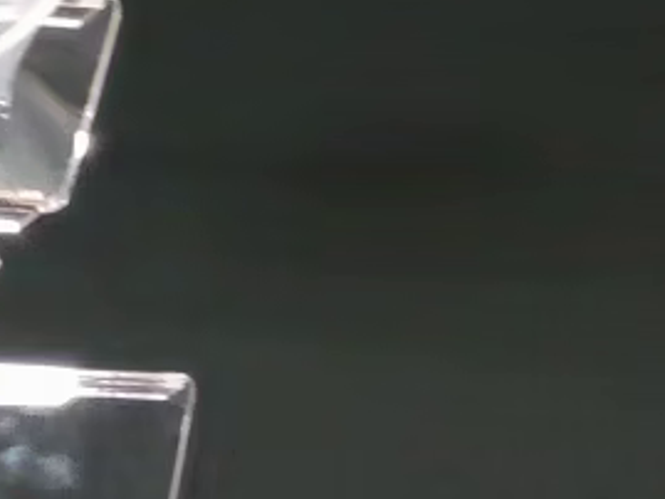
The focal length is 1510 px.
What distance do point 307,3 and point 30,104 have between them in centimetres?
32.4

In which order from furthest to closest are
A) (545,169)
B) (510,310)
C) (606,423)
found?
(545,169) > (510,310) > (606,423)

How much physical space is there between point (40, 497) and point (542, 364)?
0.18m

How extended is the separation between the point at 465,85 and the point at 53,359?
0.21 meters

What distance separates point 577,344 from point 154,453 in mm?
157

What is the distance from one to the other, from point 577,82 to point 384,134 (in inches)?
3.53

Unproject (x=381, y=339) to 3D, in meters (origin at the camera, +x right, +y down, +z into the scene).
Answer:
(0.018, 0.033, 0.556)

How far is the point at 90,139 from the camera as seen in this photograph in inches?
14.61

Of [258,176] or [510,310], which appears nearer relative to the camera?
[510,310]

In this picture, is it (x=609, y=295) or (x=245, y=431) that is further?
(x=609, y=295)

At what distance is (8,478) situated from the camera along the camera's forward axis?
0.52m

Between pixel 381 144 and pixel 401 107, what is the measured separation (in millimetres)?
24

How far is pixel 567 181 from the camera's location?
60.8 centimetres

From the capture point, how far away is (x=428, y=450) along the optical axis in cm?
52.3

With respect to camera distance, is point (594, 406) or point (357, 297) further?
point (357, 297)

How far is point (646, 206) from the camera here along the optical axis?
59.7 centimetres

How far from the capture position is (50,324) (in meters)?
0.57

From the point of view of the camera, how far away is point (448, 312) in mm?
564

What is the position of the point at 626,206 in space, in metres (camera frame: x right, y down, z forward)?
(0.118, -0.017, 0.598)

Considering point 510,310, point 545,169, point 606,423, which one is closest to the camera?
point 606,423

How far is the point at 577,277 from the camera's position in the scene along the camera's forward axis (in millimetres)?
573

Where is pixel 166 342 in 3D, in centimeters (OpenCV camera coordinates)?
(-6.0, 3.4, 55.8)

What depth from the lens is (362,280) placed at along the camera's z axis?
57.5 centimetres
